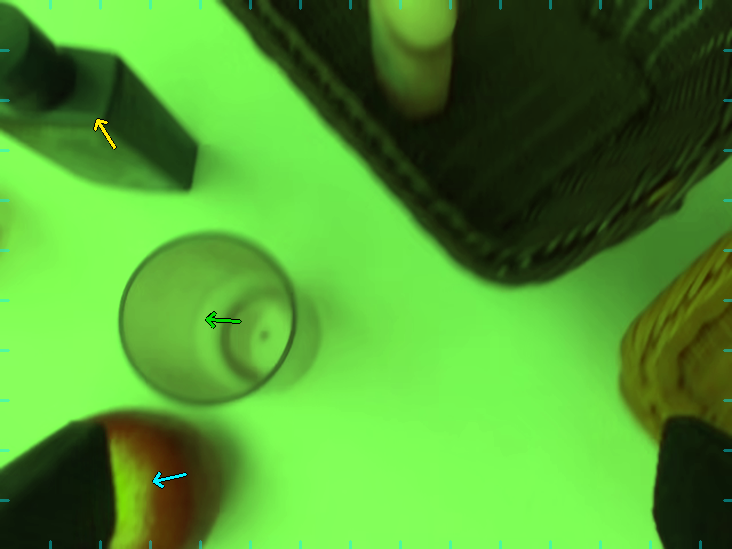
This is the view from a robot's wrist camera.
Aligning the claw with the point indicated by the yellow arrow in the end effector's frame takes 109 mm left and 28 mm up.
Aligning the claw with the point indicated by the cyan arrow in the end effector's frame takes 93 mm left and 115 mm down.
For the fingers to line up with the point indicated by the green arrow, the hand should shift 83 mm left.
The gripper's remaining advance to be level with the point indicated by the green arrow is 212 mm.
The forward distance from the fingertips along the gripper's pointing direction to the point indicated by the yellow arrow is 177 mm.
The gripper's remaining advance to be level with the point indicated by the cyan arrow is 138 mm.
